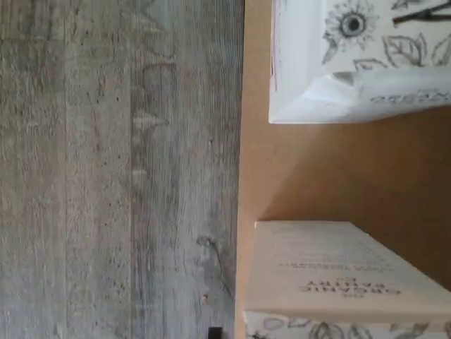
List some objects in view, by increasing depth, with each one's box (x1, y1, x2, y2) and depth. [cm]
1. white floral box: [269, 0, 451, 124]; 11.2 cm
2. brown cardboard sheet: [235, 0, 451, 339]; 29.2 cm

